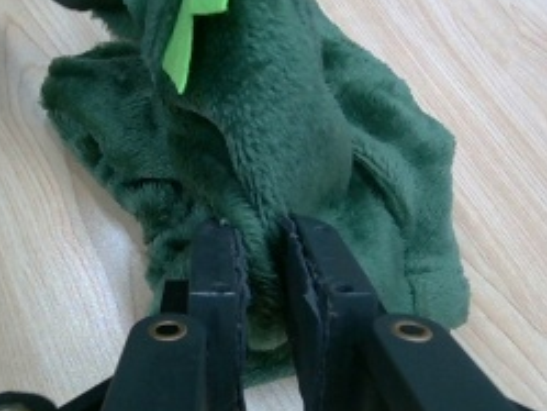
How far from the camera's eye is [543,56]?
0.987 ft

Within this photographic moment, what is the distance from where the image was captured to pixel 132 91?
0.577ft

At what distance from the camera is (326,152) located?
112mm

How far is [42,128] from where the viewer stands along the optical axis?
18.8 centimetres

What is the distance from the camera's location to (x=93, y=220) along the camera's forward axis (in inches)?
6.92

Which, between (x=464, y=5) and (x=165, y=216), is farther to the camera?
(x=464, y=5)

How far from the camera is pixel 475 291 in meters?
0.209

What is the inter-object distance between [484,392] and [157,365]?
40 mm

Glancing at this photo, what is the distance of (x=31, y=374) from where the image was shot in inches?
5.71

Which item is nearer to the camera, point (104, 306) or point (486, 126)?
point (104, 306)

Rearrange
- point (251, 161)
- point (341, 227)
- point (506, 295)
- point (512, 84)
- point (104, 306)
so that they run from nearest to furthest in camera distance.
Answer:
point (251, 161), point (341, 227), point (104, 306), point (506, 295), point (512, 84)

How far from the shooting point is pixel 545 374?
0.199 metres

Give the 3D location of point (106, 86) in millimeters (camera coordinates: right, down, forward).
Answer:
(-63, -44, 174)

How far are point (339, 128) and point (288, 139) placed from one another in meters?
0.020

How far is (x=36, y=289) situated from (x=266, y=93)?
0.376 feet

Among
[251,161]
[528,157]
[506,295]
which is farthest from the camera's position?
[528,157]

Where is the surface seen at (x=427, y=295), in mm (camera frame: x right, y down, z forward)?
(44, 26, 143)

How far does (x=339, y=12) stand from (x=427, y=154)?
143 millimetres

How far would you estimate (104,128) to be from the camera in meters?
0.166

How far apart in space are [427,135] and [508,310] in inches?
3.66

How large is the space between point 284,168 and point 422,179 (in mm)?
77

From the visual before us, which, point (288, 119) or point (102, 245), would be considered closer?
point (288, 119)

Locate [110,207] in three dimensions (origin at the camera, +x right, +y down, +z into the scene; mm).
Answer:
(-64, 1, 180)
